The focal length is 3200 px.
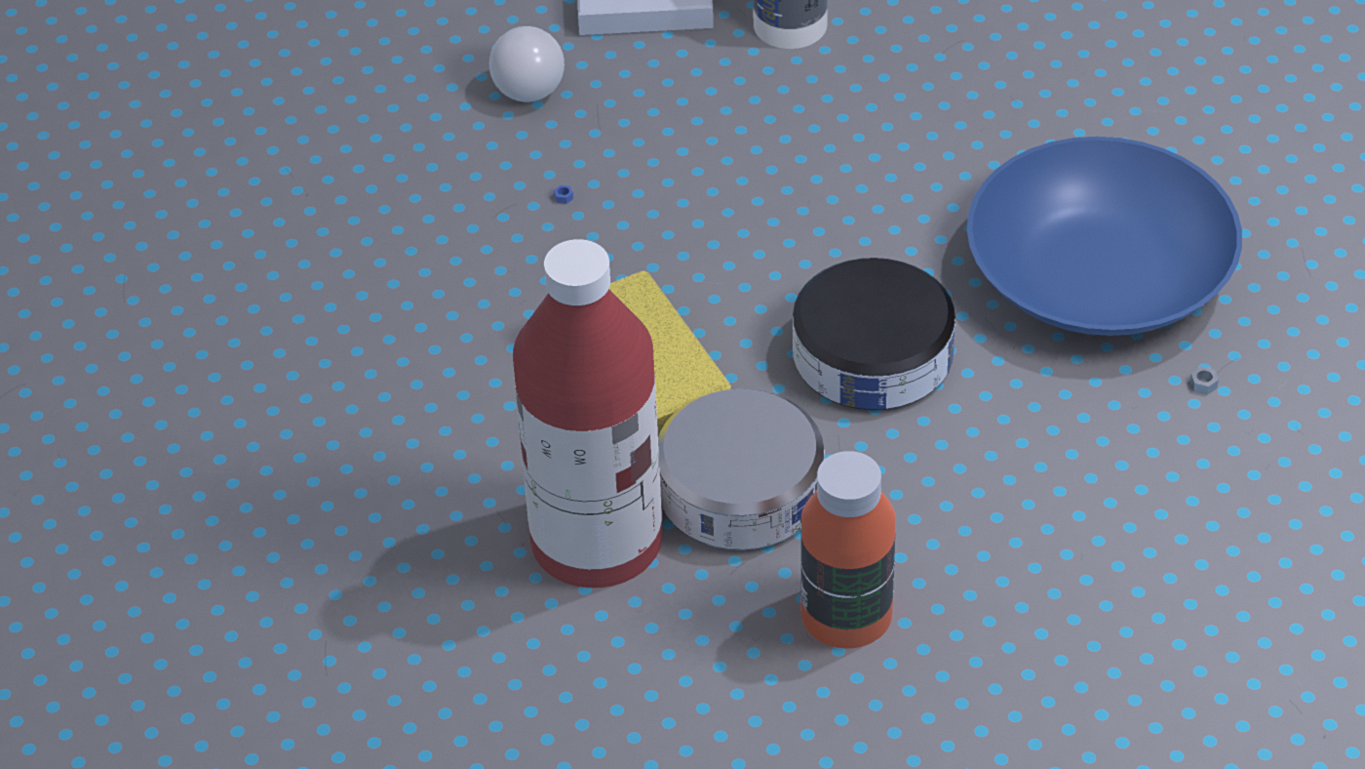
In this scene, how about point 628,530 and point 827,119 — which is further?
point 827,119

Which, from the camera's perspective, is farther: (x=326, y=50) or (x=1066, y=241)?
(x=326, y=50)

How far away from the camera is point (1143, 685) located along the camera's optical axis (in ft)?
5.078

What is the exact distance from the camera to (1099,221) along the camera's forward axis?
1.758m

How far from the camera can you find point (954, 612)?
5.187ft

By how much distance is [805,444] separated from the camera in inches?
63.45

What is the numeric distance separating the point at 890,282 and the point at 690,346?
112 millimetres

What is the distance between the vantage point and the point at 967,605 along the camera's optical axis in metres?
1.584

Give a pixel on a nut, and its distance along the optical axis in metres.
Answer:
(1204,375), 1.679 metres

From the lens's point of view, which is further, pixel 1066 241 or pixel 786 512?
pixel 1066 241

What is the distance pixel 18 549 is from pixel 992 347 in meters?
0.517

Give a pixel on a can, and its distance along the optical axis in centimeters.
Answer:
(738,467), 160.2 centimeters

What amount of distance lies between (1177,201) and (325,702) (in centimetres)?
54.7

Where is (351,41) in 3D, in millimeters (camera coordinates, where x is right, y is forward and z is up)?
(-194, 1881, 201)

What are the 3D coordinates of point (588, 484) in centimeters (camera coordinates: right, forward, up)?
(-4.5, 153.9, -4.8)

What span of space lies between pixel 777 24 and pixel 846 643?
443mm

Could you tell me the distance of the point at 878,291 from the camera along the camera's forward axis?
1683 mm

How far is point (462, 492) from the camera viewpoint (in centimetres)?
164.2

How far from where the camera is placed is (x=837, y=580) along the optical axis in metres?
1.530
